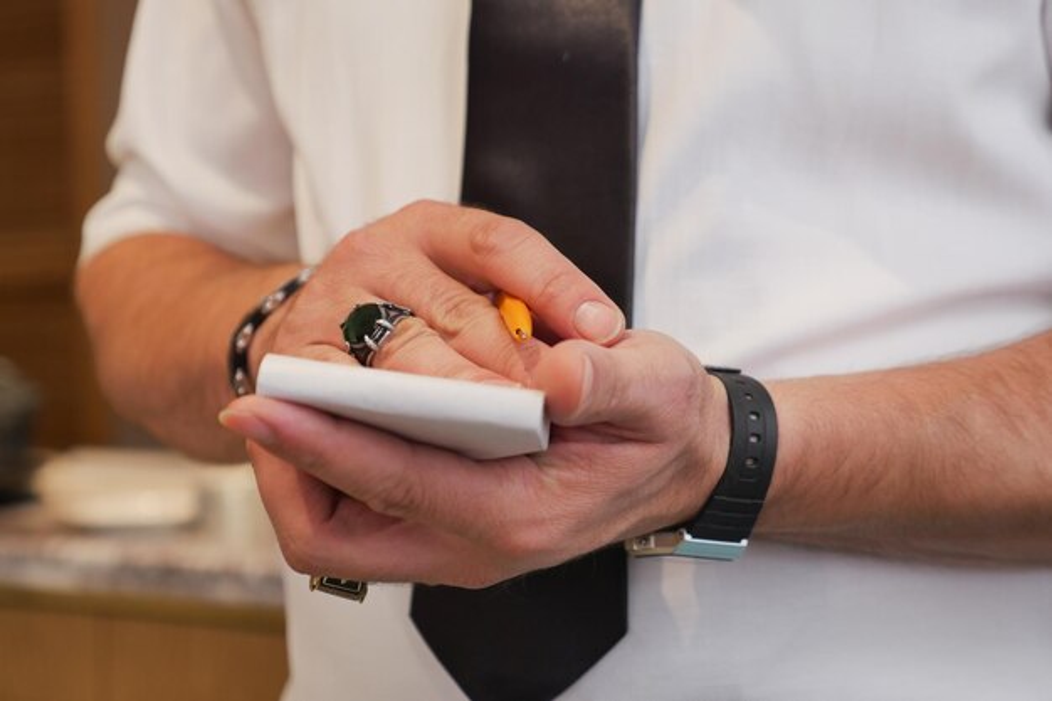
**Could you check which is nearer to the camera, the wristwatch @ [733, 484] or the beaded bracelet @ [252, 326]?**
the wristwatch

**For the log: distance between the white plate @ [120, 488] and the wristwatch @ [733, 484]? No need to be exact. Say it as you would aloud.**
one thousand four millimetres

